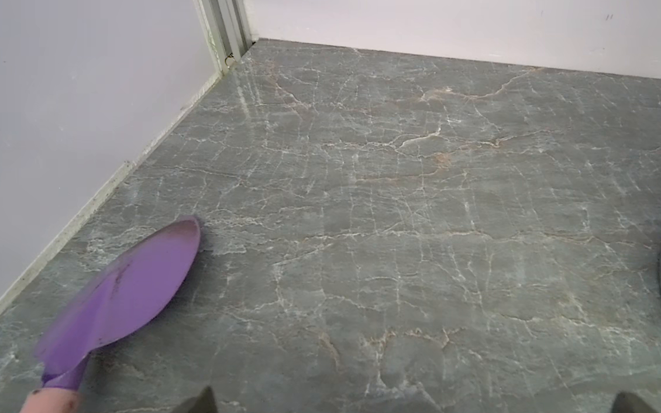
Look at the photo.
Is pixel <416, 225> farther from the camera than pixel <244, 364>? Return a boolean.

true

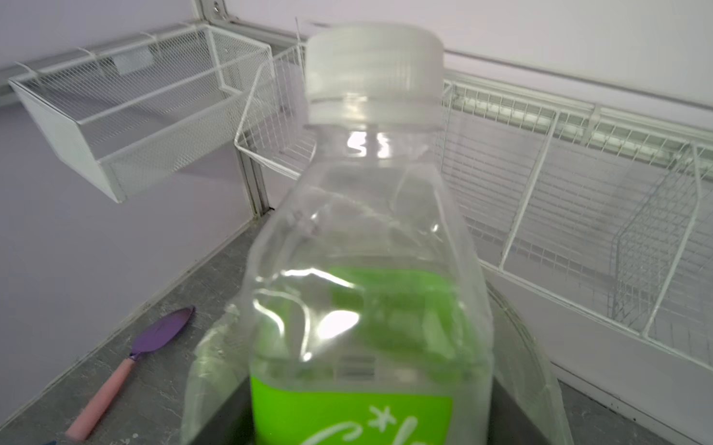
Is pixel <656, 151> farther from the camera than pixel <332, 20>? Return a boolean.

false

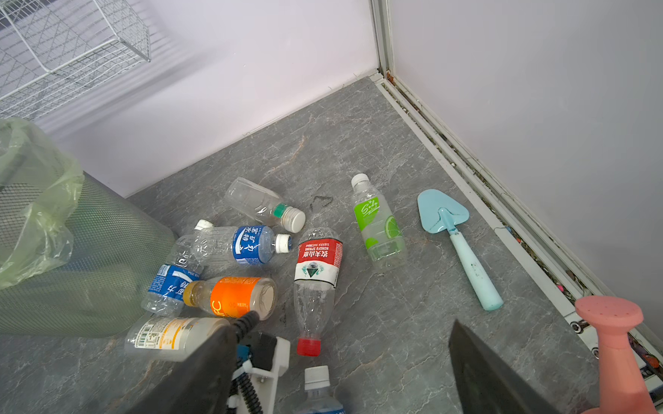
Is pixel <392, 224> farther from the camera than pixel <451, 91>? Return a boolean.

false

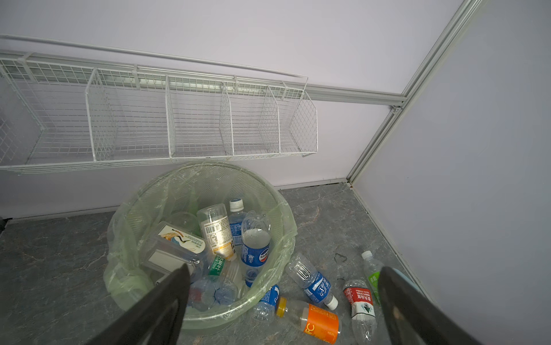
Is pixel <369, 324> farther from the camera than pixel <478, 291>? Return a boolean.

false

